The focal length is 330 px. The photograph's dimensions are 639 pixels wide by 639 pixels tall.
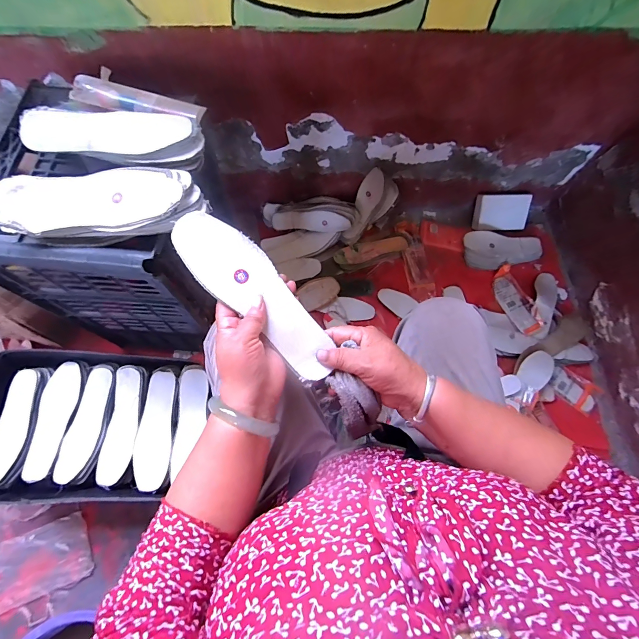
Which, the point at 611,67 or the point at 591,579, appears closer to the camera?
the point at 591,579

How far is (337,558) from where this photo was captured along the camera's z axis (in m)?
0.231

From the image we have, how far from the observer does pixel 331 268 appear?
3.154 ft

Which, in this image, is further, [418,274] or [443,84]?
[418,274]

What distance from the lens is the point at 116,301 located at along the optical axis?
0.584m

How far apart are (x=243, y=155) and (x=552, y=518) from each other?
0.889m

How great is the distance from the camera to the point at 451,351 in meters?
0.451

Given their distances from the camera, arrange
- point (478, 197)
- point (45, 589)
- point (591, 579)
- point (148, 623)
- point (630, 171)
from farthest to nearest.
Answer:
point (478, 197), point (630, 171), point (45, 589), point (148, 623), point (591, 579)

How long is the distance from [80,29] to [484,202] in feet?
3.365

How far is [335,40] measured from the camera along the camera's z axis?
610 mm

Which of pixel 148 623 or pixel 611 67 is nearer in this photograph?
pixel 148 623

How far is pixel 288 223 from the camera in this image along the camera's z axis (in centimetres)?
96.6

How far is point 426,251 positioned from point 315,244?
1.104 feet

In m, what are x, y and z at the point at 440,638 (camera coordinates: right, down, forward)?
(0.063, 0.166, 0.175)

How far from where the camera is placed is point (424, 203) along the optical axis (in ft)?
3.607

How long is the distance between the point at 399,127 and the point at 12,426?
1.068m

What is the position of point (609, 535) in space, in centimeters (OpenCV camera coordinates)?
(21.2, 15.8, 24.8)

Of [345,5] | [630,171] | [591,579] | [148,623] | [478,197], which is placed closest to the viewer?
[591,579]

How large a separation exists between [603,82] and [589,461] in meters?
0.883

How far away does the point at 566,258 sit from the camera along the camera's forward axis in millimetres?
1023

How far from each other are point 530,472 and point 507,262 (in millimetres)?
838

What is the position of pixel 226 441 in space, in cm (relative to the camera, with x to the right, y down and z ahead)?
(-8.6, 11.1, 30.4)

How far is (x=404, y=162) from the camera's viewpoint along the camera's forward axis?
0.892 m
